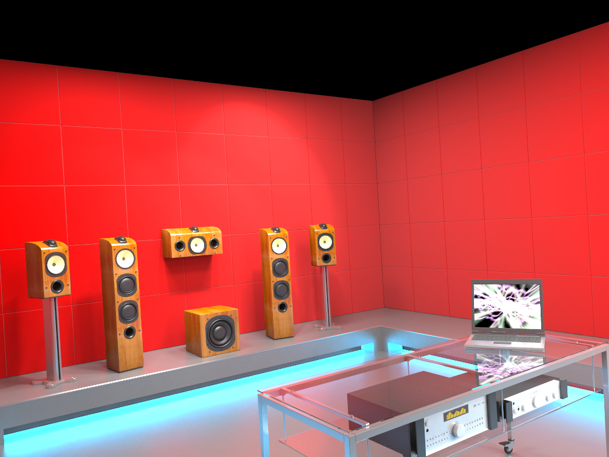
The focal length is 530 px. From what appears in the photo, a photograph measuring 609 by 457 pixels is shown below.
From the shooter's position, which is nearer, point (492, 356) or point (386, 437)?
point (386, 437)

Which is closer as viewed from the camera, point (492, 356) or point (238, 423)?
point (492, 356)

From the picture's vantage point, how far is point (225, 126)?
207 inches

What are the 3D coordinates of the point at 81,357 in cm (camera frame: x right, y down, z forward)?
(-187, 109, 443)

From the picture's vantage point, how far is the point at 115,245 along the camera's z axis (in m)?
4.07

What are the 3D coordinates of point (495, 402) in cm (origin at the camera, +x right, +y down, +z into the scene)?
(72, 66, 200)

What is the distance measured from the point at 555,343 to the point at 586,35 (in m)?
2.97

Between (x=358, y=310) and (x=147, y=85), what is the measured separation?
11.0ft

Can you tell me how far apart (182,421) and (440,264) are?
3.18 m

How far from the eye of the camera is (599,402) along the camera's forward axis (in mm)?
3543

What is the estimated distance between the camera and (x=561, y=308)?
179 inches

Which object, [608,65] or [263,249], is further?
[263,249]

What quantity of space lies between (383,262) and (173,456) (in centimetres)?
381

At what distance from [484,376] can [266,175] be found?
12.5 ft

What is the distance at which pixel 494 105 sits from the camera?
16.4ft

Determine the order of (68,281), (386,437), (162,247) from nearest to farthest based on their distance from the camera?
(386,437) < (68,281) < (162,247)

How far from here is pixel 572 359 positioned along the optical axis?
2.26 m

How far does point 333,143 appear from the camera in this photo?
6.01 m

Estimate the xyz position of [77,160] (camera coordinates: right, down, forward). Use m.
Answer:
(-1.92, -0.58, 4.46)

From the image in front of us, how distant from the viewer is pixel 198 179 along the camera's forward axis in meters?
5.07

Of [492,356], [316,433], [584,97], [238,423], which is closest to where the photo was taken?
[316,433]

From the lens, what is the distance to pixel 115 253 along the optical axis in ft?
13.3

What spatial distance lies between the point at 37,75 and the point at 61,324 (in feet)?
6.71
